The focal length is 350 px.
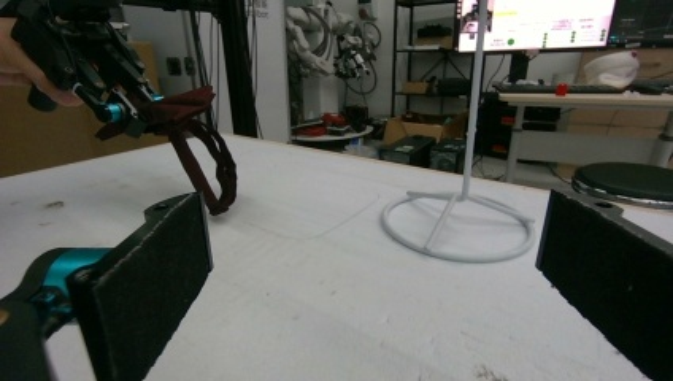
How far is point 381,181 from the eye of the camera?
0.439 metres

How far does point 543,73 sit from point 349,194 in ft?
9.453

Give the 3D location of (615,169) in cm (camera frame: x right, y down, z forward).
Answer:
(85.2, -6.4, 104.6)

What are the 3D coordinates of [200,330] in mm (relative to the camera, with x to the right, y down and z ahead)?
(-81, 85, 206)

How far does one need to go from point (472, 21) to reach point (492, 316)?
65.54 inches

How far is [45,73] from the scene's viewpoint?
0.945 ft

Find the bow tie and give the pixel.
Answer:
(178, 111)

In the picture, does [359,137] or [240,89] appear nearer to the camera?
[240,89]

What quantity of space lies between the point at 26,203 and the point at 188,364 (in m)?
0.360

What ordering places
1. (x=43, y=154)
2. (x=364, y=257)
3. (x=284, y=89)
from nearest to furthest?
(x=364, y=257) < (x=43, y=154) < (x=284, y=89)

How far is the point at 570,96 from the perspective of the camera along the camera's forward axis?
1.244 meters

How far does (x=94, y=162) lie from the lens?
0.550 m

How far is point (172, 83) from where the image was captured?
2318mm

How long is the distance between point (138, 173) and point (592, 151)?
186.7 cm

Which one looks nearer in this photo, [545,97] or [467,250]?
[467,250]

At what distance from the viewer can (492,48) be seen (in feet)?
5.125

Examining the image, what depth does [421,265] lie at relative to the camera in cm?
26.4

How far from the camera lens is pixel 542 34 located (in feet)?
4.788
